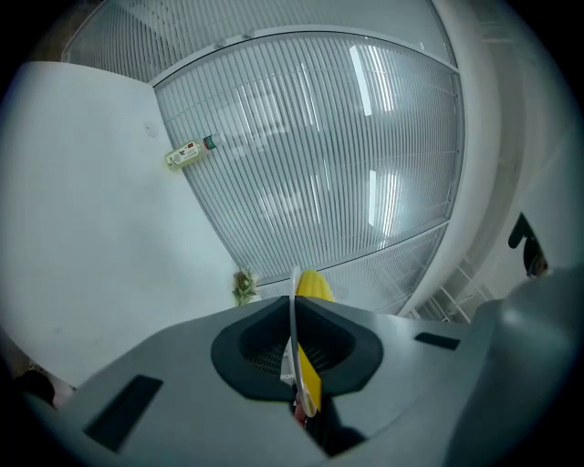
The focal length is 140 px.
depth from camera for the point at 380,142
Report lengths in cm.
roughly 44.8 cm
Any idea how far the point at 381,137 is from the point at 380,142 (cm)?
roughly 2.5 cm
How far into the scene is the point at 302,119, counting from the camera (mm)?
roughly 389 mm
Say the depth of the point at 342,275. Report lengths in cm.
roughly 83.4 cm
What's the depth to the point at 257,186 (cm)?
roughly 50.1 cm
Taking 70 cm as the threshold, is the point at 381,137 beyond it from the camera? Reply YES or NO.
NO
